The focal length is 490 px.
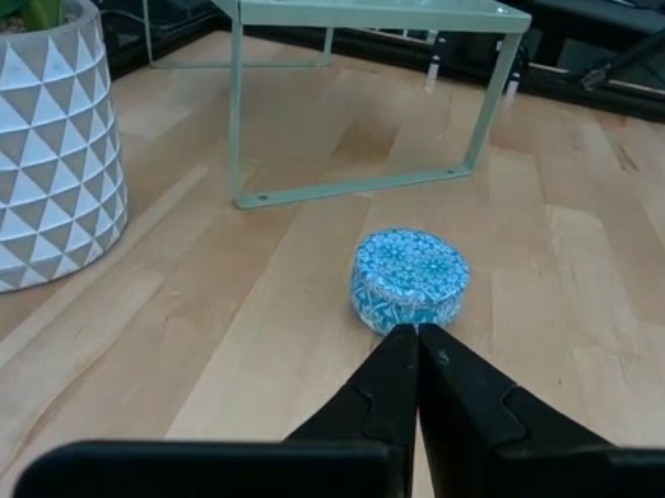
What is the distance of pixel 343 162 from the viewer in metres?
0.427

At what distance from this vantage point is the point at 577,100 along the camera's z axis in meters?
0.633

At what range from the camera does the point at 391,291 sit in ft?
0.791

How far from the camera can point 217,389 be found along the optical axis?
23.0 centimetres

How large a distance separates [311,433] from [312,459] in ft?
0.088

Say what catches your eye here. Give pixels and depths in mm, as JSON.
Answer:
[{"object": "blue holder", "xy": [409, 280], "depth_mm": 248}]

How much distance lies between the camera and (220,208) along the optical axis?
350mm

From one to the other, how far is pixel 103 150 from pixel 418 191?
9.13 inches

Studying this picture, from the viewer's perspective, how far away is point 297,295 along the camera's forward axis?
285mm

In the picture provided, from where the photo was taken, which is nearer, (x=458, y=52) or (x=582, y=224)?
(x=582, y=224)

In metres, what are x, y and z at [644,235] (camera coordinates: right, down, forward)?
(0.258, -0.011, 0.386)

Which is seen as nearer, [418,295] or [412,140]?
[418,295]

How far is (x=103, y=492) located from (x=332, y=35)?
2.336 ft

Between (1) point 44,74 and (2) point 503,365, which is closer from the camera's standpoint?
(1) point 44,74

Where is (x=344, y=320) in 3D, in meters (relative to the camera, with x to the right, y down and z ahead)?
(0.007, 0.040, 0.273)

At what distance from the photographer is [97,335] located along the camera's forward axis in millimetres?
248

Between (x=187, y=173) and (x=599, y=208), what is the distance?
13.59 inches

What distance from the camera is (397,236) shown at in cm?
27.6
